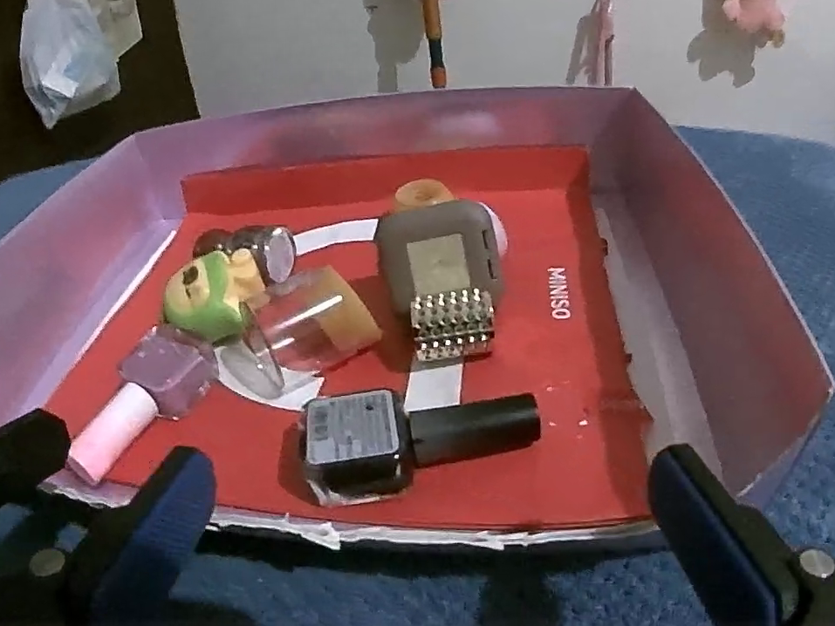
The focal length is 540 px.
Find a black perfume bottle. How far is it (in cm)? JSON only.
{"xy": [363, 450], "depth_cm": 15.4}
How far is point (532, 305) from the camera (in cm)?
22.9
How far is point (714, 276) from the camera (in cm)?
17.0
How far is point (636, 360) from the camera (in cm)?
19.6
